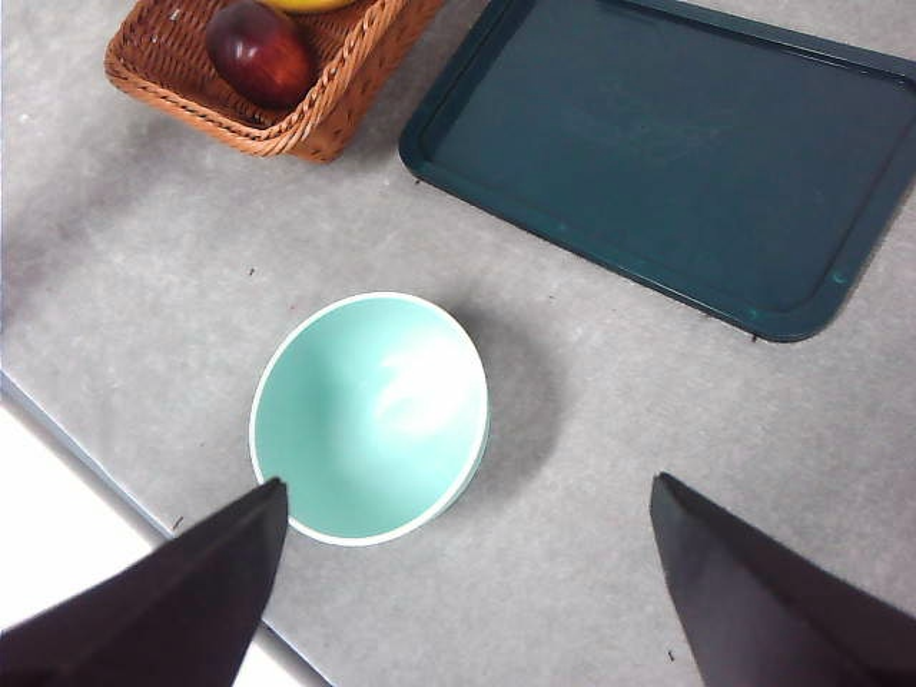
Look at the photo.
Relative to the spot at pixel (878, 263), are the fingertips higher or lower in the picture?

lower

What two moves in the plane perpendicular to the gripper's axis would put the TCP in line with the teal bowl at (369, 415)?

left: 5.6 cm, down: 9.8 cm

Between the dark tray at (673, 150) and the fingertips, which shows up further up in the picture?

the dark tray at (673, 150)

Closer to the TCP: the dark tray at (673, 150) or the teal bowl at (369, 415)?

teal bowl

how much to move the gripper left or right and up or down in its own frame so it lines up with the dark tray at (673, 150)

right: 11.2 cm, up: 4.1 cm

